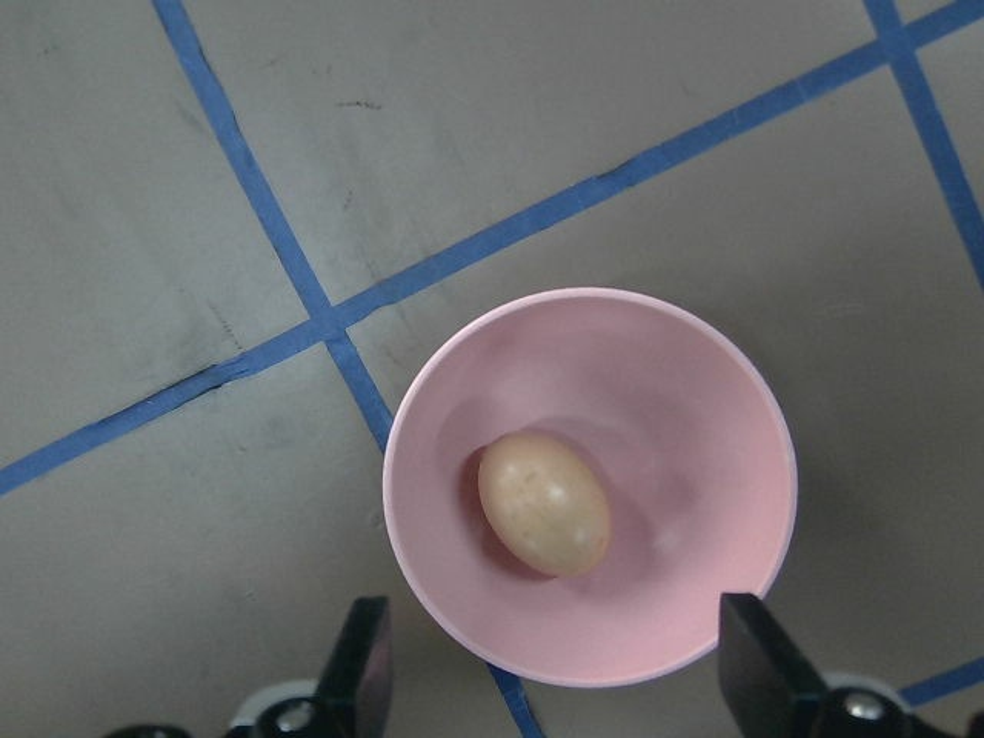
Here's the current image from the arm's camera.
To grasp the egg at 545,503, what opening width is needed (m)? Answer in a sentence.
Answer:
A grasp on the egg at 545,503 requires a jaw opening of about 0.04 meters.
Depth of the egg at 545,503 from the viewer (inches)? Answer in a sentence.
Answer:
The distance from the camera to the egg at 545,503 is 10 inches.
